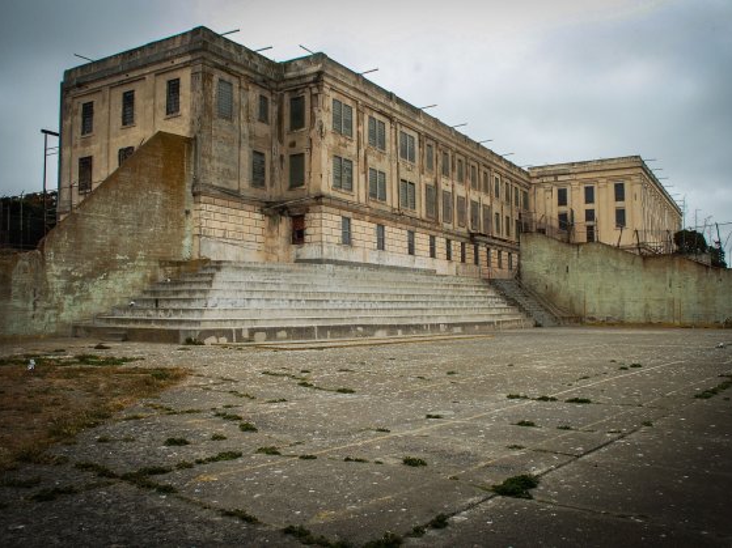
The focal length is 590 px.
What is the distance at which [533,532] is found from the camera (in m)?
3.29

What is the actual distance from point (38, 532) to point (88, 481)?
3.12 feet

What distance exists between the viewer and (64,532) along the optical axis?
3.44 metres

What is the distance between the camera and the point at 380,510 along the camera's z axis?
12.1ft

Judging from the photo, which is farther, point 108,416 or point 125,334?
point 125,334

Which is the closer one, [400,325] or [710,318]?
[400,325]

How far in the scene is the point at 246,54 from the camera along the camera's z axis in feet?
103

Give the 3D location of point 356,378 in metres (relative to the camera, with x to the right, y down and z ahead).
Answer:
(-0.15, 1.74, 9.83)

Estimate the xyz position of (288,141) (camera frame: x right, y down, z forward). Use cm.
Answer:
(-426, -731, 3289)

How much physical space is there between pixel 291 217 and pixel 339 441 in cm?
2774

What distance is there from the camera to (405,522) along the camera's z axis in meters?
3.50

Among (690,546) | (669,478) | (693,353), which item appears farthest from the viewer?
(693,353)

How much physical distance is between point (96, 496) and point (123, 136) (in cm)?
2954

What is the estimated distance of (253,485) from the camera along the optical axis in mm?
4217

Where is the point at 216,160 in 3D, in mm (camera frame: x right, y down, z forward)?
(-7180, -5488, 28761)

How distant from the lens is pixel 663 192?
72606 mm

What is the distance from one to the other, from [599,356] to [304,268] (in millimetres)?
13967

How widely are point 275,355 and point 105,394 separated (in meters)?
5.50

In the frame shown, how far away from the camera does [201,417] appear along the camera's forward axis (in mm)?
6632

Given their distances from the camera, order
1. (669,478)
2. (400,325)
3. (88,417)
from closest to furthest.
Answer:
(669,478) < (88,417) < (400,325)

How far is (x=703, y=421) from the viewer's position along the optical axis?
6153 millimetres

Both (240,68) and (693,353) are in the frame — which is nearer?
(693,353)

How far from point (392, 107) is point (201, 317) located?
81.0ft
